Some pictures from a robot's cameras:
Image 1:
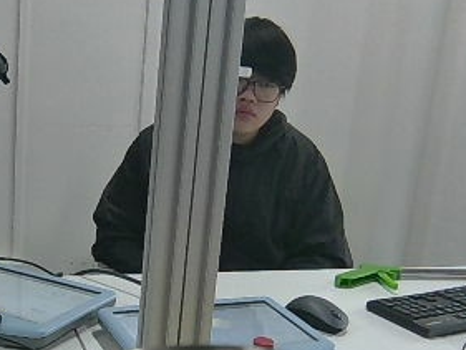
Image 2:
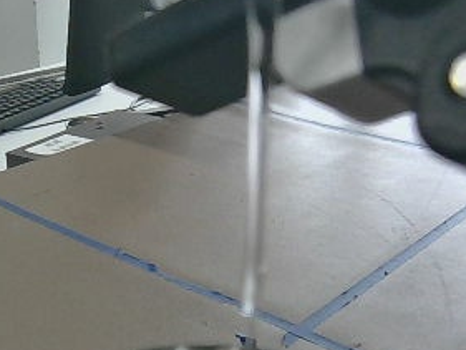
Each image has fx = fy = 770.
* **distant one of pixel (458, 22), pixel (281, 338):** Pixel (281, 338).
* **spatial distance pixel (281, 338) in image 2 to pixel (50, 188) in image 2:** 0.33 m.
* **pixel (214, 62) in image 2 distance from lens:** 0.11 m.
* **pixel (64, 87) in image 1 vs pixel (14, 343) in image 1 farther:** Pixel (64, 87) in image 1.
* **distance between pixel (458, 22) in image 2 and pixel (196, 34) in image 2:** 0.04 m.
